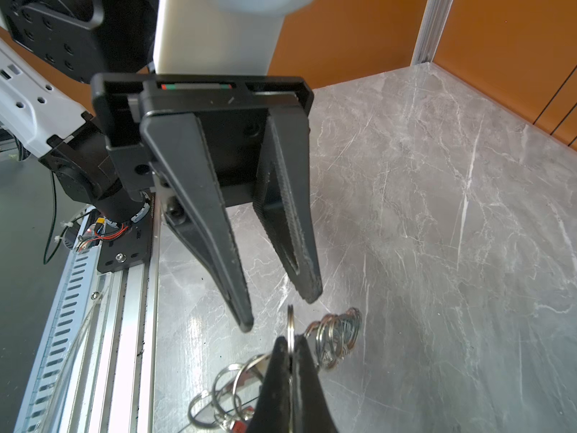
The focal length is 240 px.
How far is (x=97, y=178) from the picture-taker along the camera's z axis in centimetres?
30.2

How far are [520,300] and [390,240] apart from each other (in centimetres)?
15.4

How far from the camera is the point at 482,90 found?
1.875 feet

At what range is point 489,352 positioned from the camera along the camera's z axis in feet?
0.845

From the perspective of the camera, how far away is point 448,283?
0.302 meters

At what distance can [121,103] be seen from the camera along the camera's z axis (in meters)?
0.102

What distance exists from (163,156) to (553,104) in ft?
2.256

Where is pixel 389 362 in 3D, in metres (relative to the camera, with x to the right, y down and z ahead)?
(0.107, 0.144, 0.260)

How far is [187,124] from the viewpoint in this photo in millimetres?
95

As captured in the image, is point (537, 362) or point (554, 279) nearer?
point (537, 362)

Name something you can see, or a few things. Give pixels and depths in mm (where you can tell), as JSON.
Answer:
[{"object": "thin silver metal split keyring", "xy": [290, 322]}, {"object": "slotted aluminium rail", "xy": [132, 300], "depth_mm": 327}]

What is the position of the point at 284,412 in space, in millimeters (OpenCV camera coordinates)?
(-1, 46, 62)

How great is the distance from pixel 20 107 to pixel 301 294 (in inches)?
13.70

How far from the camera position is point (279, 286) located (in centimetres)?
31.9

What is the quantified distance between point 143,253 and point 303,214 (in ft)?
1.092

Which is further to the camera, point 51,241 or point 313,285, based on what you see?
point 51,241

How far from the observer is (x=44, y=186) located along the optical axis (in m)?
0.472

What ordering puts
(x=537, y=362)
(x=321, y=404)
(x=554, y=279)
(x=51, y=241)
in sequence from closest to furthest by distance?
(x=321, y=404)
(x=537, y=362)
(x=554, y=279)
(x=51, y=241)
